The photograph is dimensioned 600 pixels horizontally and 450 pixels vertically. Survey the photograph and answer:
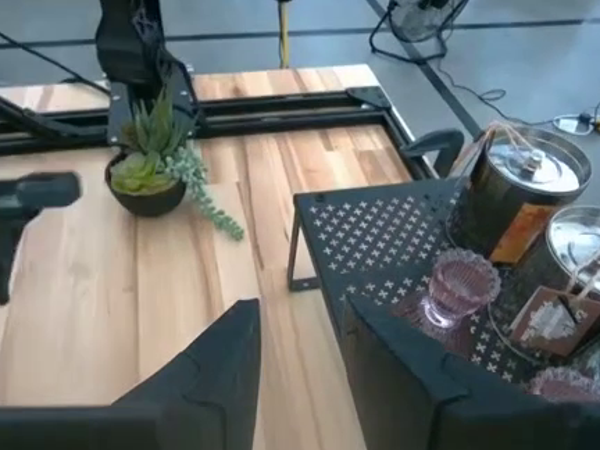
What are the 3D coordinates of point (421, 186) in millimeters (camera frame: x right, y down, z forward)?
(116, -37, 449)

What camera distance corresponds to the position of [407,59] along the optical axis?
8.921 ft

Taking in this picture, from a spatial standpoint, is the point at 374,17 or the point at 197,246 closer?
the point at 197,246

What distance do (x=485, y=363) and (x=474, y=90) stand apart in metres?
2.488

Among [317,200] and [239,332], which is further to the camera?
[317,200]

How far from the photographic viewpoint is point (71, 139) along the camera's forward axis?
25.06 inches

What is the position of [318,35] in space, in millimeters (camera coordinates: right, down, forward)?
(110, -1171, 2833)

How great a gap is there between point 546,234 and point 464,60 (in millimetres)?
2764

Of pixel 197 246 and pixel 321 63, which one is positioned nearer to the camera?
pixel 197 246

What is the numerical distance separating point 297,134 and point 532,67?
2578mm

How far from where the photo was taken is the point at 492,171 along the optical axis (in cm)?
34.2

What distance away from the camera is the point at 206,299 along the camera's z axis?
499mm

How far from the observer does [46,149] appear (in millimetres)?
633

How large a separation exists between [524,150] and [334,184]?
0.316 m

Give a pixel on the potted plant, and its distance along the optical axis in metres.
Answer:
(152, 171), 0.525 metres

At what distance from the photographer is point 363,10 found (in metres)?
3.123

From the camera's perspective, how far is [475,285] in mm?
266

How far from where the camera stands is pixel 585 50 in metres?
2.966
